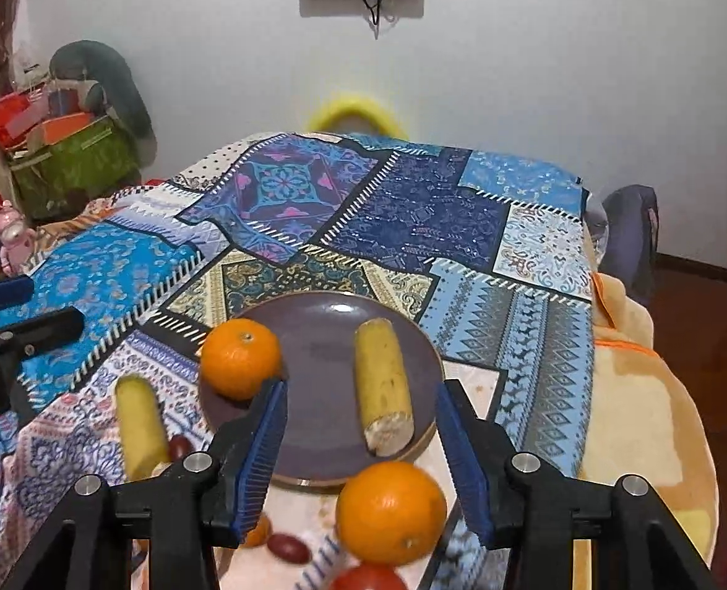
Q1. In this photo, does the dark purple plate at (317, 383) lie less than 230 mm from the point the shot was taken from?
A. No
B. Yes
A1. A

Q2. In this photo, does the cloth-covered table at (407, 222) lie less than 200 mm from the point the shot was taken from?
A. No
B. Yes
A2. A

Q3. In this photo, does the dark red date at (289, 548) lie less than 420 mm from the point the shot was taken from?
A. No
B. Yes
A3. B

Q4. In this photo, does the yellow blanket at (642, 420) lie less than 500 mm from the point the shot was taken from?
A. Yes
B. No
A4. A

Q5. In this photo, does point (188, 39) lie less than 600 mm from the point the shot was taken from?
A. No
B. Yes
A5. A

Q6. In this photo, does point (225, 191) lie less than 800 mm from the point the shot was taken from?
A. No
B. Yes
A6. B

